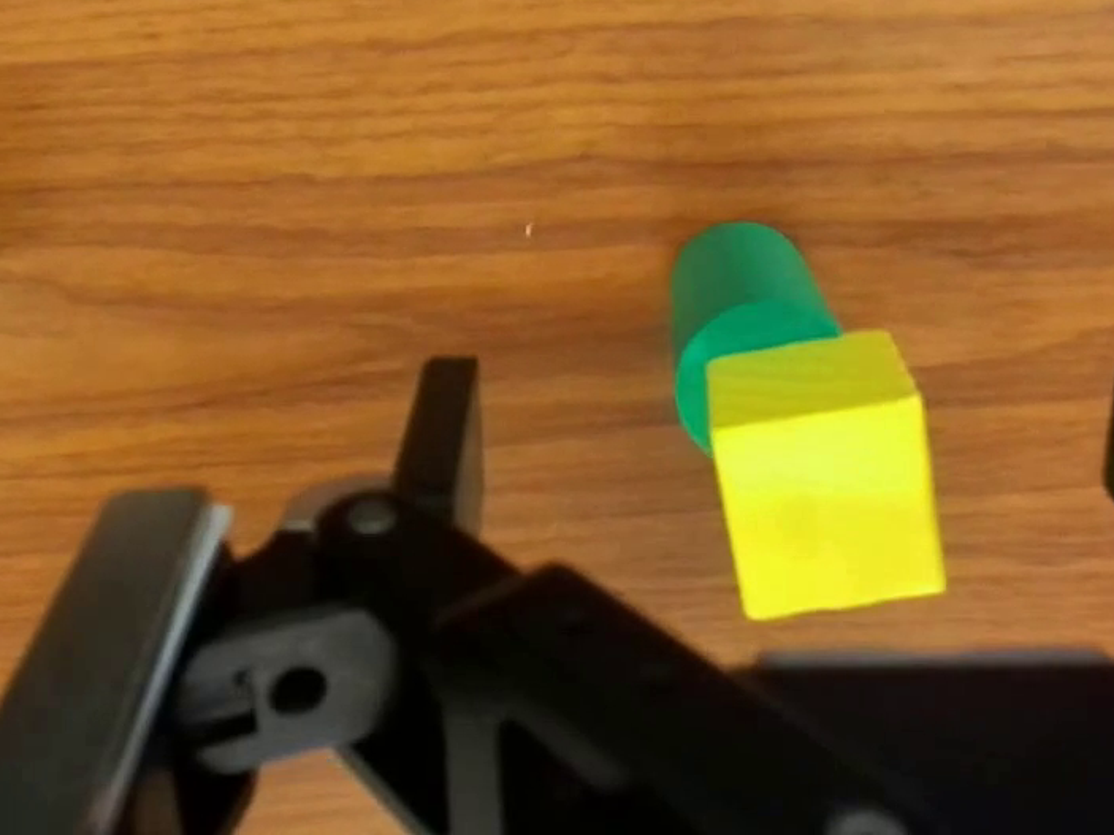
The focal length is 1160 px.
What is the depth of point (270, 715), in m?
0.113
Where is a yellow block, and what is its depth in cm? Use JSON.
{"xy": [820, 433], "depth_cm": 16.6}
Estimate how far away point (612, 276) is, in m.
0.253
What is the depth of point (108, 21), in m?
0.247
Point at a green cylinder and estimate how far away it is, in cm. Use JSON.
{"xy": [750, 306], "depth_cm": 19.7}
